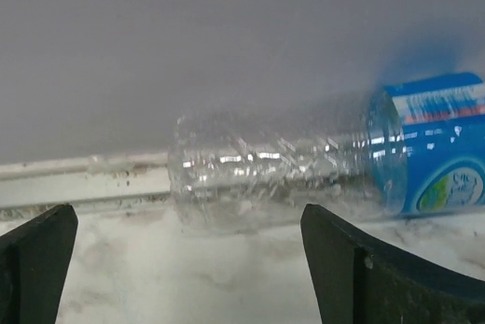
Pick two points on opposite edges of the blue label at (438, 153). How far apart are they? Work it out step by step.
Real size ≈ 6.0 cm
Edges: (429, 79), (445, 211)
Apparent size = √((445 − 429)² + (211 − 79)²) = 133 px
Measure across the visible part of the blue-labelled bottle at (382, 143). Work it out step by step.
Real size ≈ 6.3 cm
Edges: (376, 88), (392, 216)
Apparent size = √((392 − 376)² + (216 − 88)²) = 129 px
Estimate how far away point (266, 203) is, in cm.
23.0
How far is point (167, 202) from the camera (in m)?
0.242
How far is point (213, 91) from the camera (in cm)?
20.5
